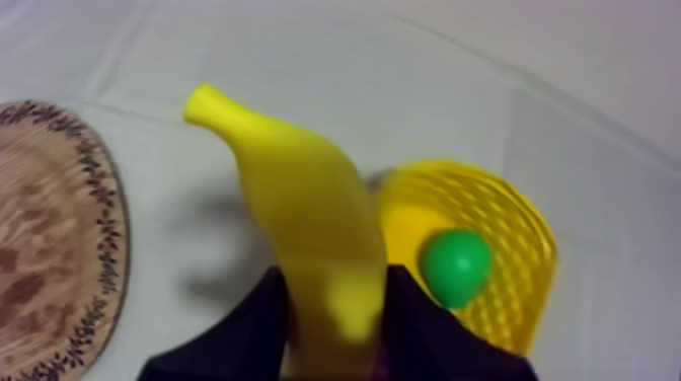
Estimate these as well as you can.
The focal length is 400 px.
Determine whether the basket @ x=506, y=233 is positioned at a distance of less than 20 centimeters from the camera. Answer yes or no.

No

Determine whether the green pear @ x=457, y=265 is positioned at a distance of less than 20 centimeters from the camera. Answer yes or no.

No

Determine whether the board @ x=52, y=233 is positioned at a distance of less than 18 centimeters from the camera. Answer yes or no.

No

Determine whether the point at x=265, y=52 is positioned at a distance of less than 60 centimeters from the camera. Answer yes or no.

Yes

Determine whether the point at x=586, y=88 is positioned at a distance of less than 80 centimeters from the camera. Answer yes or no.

Yes

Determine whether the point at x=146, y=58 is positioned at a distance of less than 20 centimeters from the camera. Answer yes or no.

No

